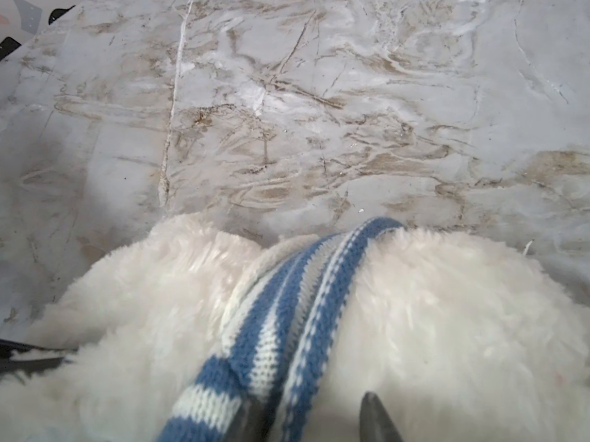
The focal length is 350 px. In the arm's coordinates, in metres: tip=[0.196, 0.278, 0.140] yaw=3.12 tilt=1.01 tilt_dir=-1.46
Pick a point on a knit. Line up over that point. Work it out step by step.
Knit: at (268, 361)
Where the gripper would land: (306, 412)
Offset right in the picture ≈ -0.009 m
Offset up in the picture ≈ 0.011 m
Picture right, in the arm's axes = (cos(yaw), sin(yaw)) = (cos(3.12), sin(3.12)) = (-1.000, 0.022)
Picture up, in the arm's axes = (-sin(yaw), cos(yaw)) = (-0.022, -1.000)
Move = offset right * picture right + offset up * picture up = -0.009 * (-1.000, 0.022) + 0.011 * (-0.022, -1.000) = (0.009, -0.011) m
New position = tip + move = (0.196, 0.278) + (0.009, -0.011) = (0.205, 0.267) m
Distance to move = sqrt(0.009^2 + (-0.011)^2) = 0.014 m
Lined up already (within 0.02 m)? 0.014 < 0.02, so yes
